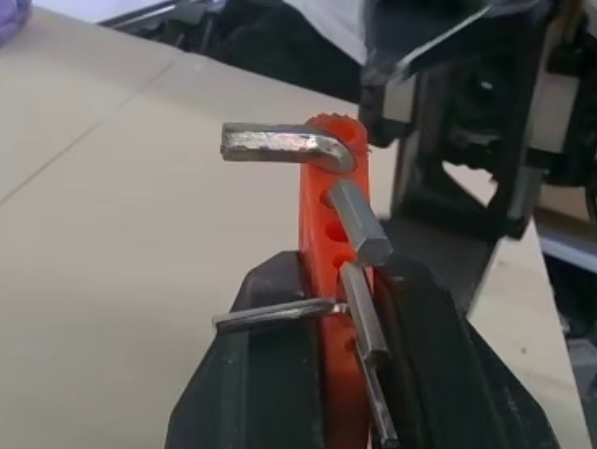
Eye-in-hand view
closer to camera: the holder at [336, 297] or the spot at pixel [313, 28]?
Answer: the holder at [336, 297]
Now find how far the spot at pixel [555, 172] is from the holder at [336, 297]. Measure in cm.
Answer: about 12.0 centimeters
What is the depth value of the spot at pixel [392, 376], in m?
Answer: about 0.070 meters
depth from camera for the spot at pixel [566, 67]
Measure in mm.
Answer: about 165 millimeters
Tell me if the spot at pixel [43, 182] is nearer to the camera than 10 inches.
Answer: no
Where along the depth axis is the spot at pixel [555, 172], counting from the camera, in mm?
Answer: about 177 millimeters
